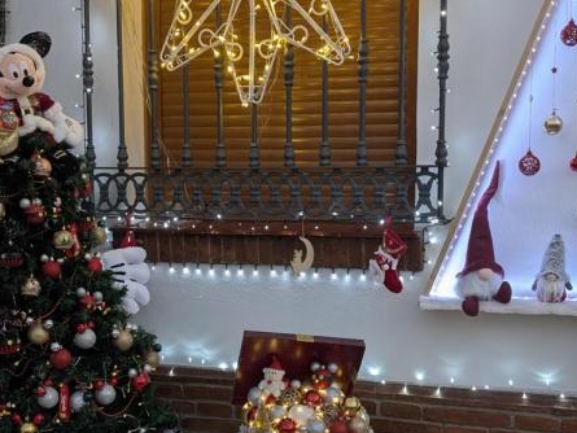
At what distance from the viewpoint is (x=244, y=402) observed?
2.99 metres

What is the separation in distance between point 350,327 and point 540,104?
43.6 inches

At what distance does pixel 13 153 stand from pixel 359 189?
136cm

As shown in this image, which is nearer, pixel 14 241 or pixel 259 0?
pixel 14 241

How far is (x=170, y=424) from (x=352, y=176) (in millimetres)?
1229

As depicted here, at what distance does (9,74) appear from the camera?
9.07 ft

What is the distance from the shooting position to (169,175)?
3.52m

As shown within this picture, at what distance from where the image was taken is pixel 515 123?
3003 mm

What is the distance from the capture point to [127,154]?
355cm

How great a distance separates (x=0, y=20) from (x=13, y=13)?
76 mm

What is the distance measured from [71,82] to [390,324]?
178cm

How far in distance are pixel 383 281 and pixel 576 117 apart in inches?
36.5

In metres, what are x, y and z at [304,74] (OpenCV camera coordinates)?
(0.07, -0.61, 3.50)

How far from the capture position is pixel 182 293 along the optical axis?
11.3 ft

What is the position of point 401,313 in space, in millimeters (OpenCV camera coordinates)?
(441, 380, 3164)

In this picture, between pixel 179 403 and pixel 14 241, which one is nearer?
pixel 14 241

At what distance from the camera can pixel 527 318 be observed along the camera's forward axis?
9.89 ft

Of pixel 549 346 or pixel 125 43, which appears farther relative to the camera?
pixel 125 43

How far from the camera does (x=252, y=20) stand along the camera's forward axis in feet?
10.9

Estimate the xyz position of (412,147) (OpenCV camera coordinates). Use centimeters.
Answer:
(51, -28, 333)

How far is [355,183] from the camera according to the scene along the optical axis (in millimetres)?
3347
